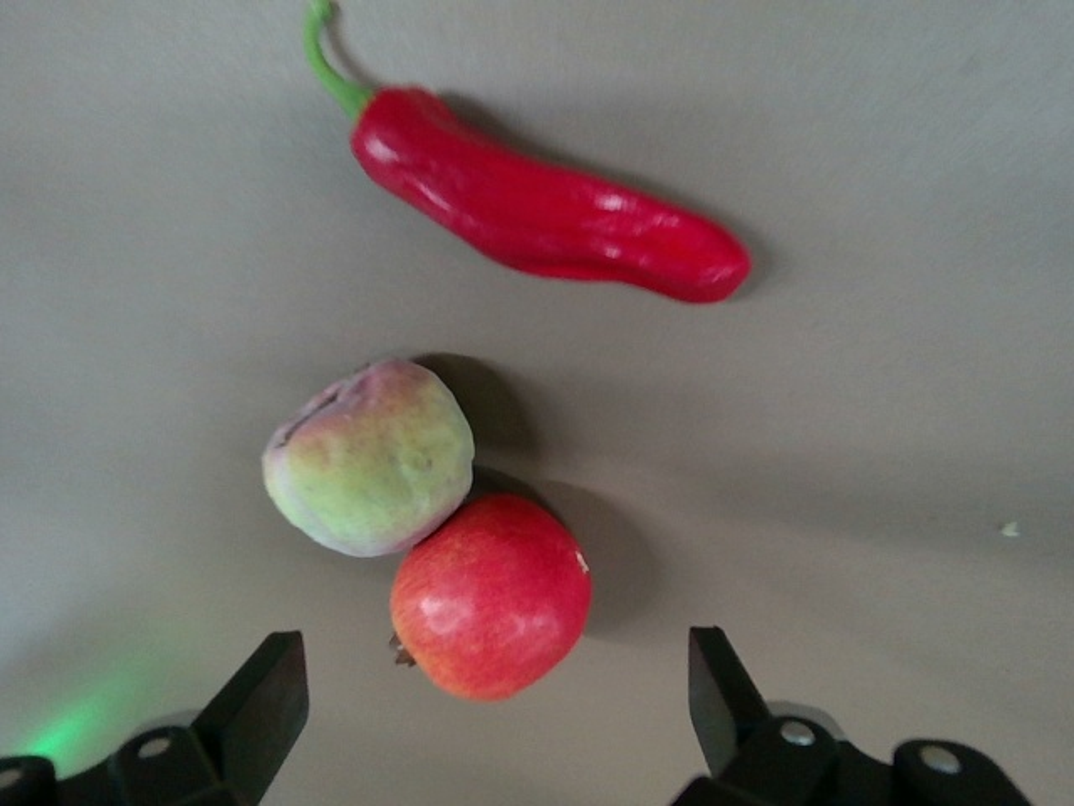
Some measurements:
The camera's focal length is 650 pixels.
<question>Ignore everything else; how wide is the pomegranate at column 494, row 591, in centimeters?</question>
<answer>7.7 cm</answer>
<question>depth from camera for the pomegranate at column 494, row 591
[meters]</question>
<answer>0.234 m</answer>
